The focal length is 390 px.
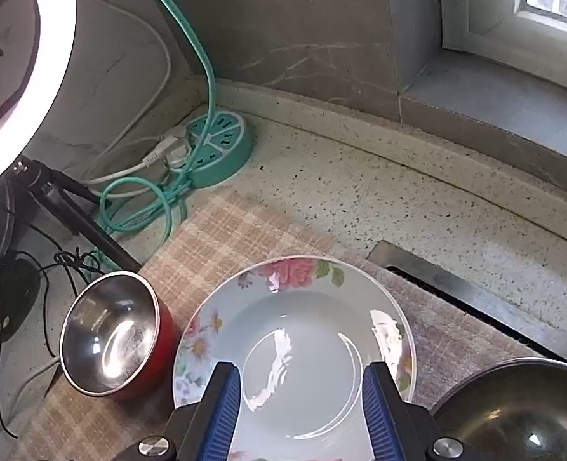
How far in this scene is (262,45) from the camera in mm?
435

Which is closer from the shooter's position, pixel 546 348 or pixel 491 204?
pixel 546 348

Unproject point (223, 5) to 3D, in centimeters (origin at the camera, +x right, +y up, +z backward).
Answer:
(-7.4, 27.3, -41.4)

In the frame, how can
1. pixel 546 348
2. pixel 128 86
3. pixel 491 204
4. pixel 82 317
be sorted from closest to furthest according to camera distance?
pixel 546 348, pixel 82 317, pixel 491 204, pixel 128 86

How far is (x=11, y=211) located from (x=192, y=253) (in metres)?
0.398

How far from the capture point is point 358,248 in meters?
0.377

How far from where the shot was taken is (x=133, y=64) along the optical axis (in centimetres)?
50.0

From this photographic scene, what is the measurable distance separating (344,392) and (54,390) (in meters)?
0.302

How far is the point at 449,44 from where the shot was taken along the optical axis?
38.4cm

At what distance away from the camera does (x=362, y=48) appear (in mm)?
346

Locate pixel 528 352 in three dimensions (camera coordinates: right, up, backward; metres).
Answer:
(0.186, -0.088, -0.245)

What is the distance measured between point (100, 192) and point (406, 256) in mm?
367

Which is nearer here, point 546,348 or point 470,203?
point 546,348

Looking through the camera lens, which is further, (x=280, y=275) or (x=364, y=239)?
(x=364, y=239)

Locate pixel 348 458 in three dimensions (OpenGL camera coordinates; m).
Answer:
(0.041, -0.146, -0.220)

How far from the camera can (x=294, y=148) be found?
0.484m

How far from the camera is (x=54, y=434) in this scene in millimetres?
316

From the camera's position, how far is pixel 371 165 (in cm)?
43.4

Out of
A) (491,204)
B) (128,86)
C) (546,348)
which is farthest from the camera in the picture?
(128,86)

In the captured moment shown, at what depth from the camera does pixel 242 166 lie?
0.491 metres

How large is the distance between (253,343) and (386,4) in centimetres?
30.8

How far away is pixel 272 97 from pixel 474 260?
315mm

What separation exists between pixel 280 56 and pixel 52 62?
258 millimetres
